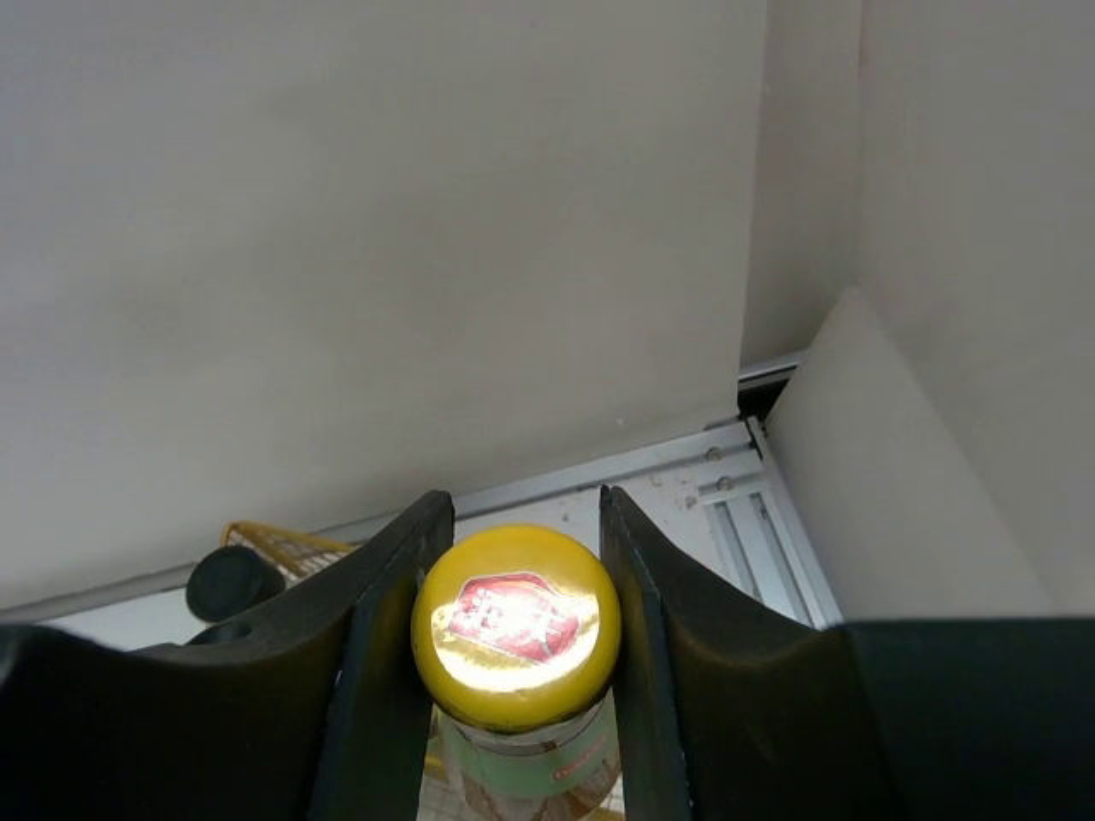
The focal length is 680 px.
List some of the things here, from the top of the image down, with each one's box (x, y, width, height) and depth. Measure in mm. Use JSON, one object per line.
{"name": "yellow wire basket", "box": [221, 522, 133, 61], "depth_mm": 329}
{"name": "black cylindrical cap", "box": [186, 546, 100, 77], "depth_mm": 256}

